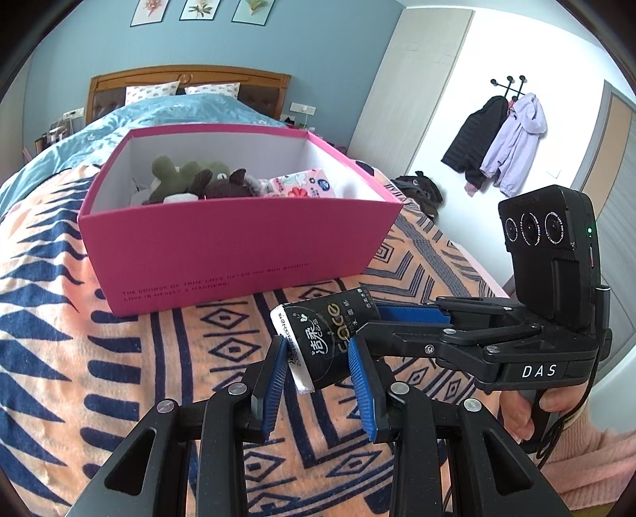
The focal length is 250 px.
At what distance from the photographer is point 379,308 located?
15.6 cm

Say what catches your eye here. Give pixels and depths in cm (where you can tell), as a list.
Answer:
- green plush toy [175, 179]: 24.2 cm
- brown plush toy [222, 185]: 23.1 cm
- wooden headboard [190, 80]
- pink floral tissue packet [305, 187]: 26.7 cm

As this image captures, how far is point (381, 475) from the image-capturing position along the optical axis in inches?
5.56

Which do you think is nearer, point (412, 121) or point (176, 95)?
point (176, 95)

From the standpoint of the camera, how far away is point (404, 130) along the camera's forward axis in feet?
5.55

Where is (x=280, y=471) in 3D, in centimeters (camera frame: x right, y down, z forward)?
(-2.7, 13.1, 12.9)

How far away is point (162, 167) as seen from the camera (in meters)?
0.23

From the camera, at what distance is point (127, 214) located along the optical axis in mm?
112

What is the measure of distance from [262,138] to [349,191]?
0.17 meters

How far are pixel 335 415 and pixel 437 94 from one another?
83.41 inches

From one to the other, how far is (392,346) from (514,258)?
124mm

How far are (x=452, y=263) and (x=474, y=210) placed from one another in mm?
1272

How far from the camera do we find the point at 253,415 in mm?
69

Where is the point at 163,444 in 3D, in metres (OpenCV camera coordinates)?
(-0.044, 0.046, 0.047)

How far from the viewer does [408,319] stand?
15.4 cm

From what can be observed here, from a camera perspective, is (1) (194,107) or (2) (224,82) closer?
(1) (194,107)

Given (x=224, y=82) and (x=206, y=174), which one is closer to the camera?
(x=206, y=174)

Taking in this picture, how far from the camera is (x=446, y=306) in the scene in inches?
6.17
